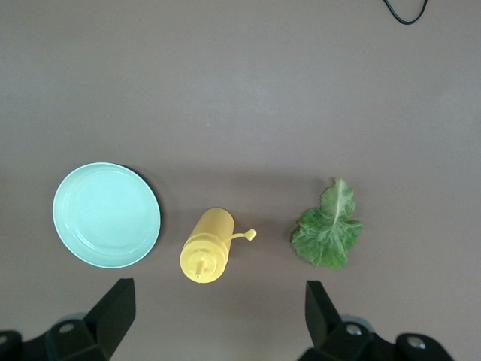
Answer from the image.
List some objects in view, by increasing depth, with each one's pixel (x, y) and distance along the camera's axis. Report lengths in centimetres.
yellow squeeze bottle: [204, 256]; 36.1 cm
green lettuce leaf: [324, 235]; 52.1 cm
light blue plate: [105, 214]; 54.3 cm

